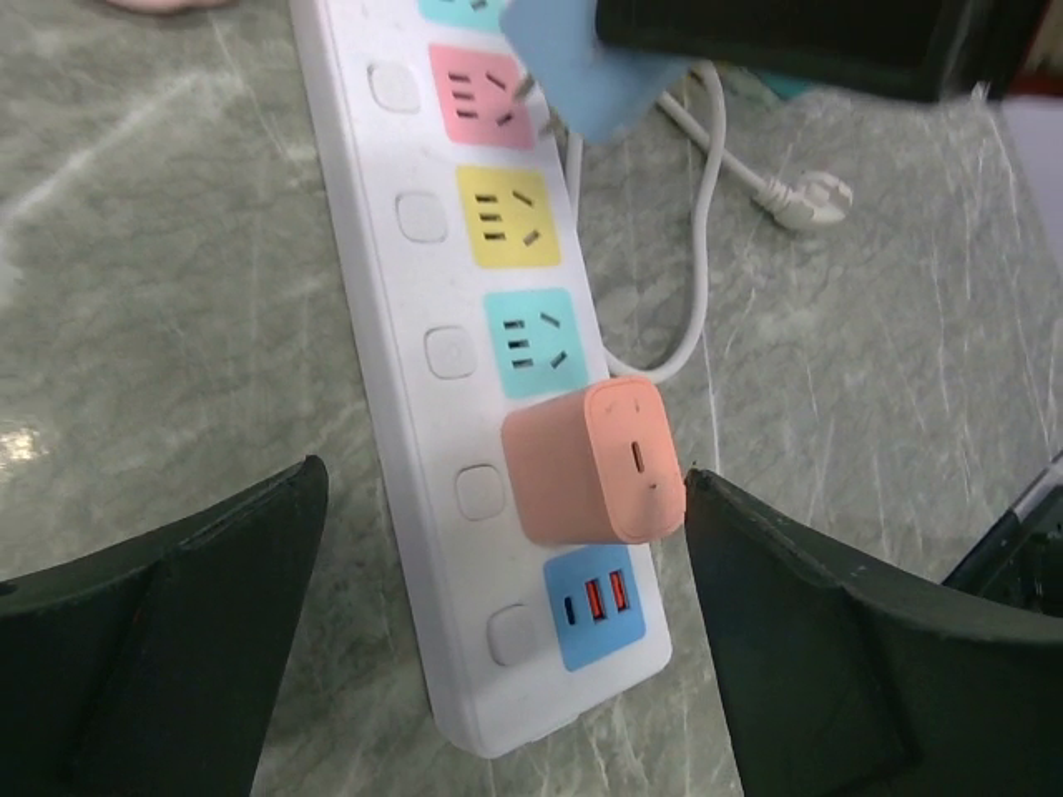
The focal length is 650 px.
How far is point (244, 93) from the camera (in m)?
0.203
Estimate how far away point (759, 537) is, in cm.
10.2
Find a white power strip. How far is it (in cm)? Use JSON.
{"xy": [374, 283], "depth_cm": 18.6}
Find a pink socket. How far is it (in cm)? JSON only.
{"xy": [479, 98], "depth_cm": 21.3}
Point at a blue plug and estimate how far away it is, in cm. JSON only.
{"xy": [582, 75], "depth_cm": 15.6}
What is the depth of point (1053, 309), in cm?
53.7
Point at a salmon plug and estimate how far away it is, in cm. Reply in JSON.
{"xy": [597, 464], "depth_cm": 16.1}
